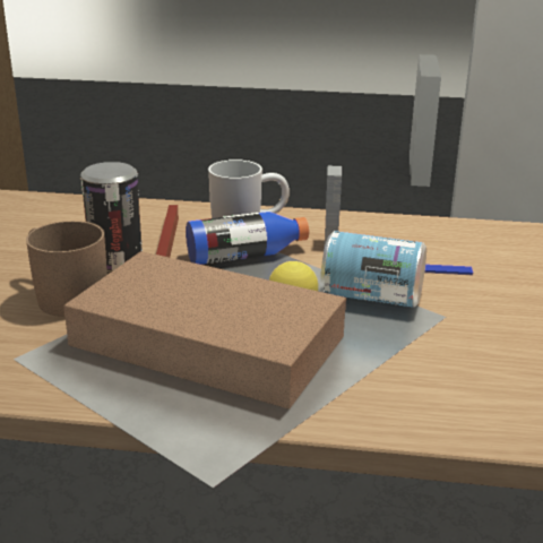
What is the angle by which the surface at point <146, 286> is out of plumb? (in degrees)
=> 90°
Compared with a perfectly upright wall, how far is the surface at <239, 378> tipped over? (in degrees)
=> 0°
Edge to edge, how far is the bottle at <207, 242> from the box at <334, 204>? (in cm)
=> 2.2 centimeters
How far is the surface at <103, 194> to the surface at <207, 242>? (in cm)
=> 13.6 centimeters
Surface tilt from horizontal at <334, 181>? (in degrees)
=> 89°
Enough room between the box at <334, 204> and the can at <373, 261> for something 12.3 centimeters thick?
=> No
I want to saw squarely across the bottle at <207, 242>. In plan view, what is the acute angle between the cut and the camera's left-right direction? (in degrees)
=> 71°
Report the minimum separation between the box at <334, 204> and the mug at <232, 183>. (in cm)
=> 6.5 centimeters
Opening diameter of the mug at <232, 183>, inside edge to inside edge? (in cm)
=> 6.6 centimeters
